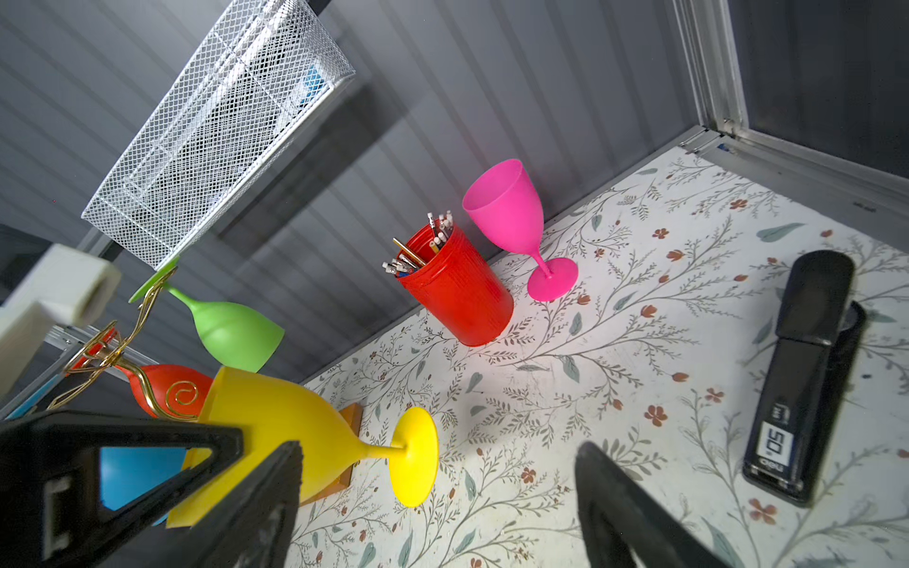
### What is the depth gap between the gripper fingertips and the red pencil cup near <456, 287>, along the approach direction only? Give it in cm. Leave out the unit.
29.7

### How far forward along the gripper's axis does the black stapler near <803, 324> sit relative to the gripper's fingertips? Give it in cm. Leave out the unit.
10.8

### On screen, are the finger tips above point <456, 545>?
yes

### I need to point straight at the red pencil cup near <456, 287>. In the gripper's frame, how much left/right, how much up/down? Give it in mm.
27 to the right, then 107 down

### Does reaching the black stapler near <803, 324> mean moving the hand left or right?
right

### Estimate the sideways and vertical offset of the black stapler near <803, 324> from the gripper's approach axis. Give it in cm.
24.0 to the right, then 3.2 down

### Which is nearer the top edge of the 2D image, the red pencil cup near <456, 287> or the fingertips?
the red pencil cup near <456, 287>

